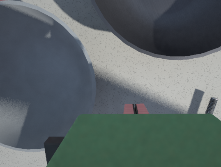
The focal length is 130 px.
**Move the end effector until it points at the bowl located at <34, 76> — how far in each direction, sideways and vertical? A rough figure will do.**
121 mm to the left, then 21 mm up

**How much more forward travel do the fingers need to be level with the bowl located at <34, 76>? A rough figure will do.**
about 44 mm

